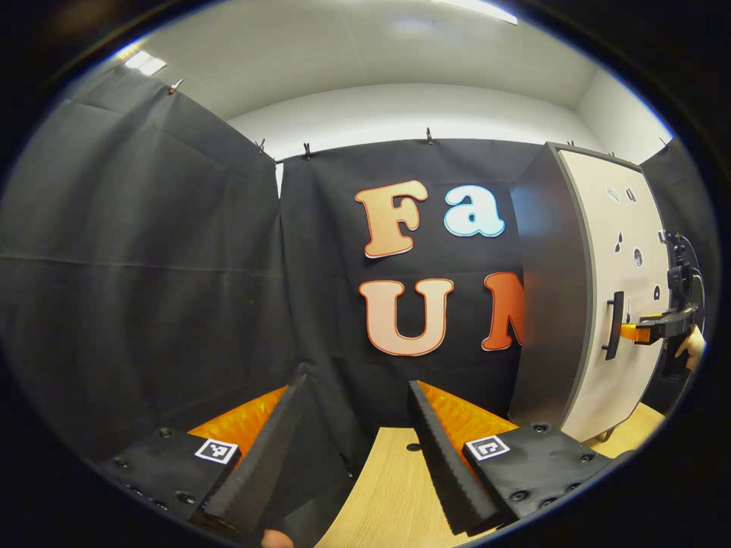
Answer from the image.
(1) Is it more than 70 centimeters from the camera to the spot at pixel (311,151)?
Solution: yes
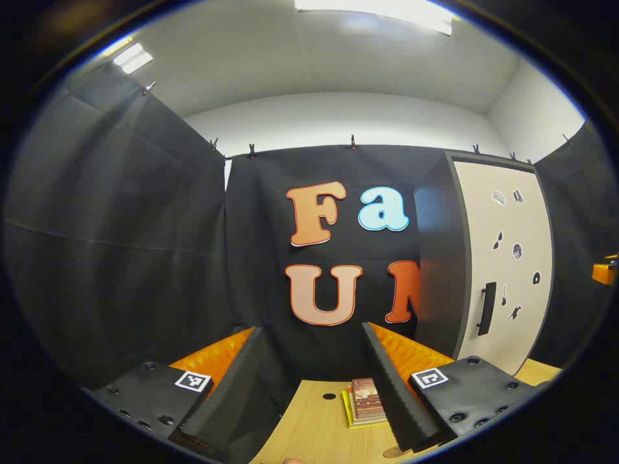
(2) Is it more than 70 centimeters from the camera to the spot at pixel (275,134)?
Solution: yes
